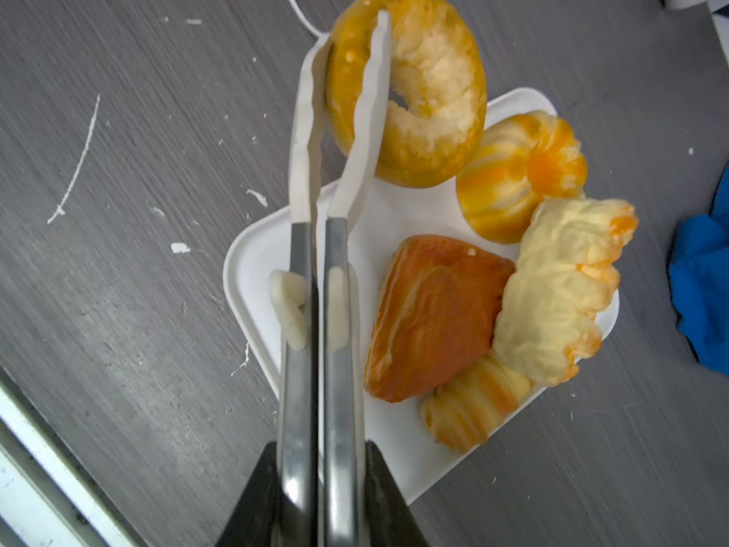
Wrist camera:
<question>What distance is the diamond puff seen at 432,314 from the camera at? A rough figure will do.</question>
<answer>That's 22 cm.</answer>
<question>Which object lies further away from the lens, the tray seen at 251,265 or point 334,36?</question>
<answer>The tray seen at 251,265.</answer>
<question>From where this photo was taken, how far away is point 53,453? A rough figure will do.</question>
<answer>About 16 cm from the camera.</answer>
